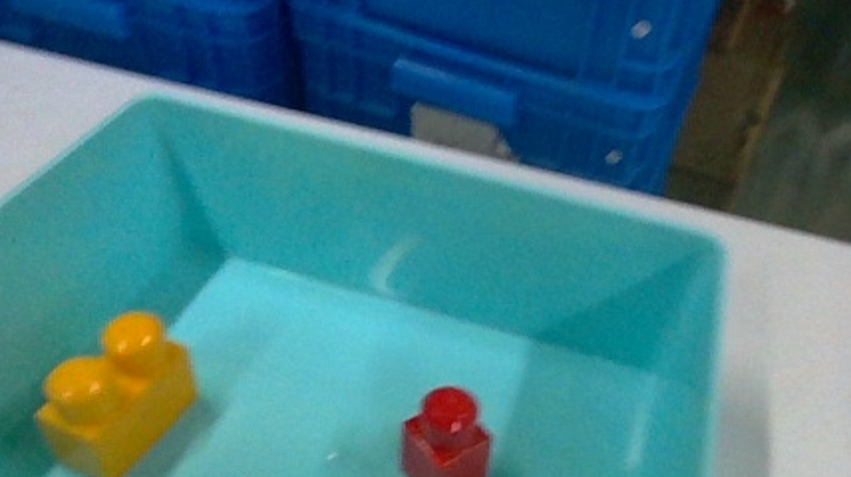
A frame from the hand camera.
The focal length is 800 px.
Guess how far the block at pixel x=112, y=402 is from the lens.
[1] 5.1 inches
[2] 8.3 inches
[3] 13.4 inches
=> 3
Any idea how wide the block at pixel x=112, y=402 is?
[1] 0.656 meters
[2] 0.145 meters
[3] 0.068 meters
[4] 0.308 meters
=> 3
